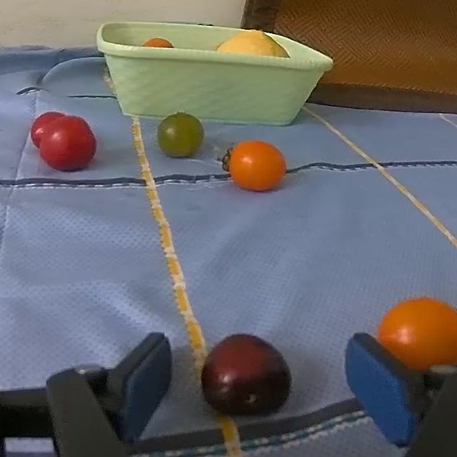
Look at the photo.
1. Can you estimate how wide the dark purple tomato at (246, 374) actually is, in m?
0.026
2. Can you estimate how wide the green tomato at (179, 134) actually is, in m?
0.027
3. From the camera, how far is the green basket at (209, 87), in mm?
331
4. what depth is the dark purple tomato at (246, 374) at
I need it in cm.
14.2
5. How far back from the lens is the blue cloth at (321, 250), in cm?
23.3
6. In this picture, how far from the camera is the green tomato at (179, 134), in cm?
28.3
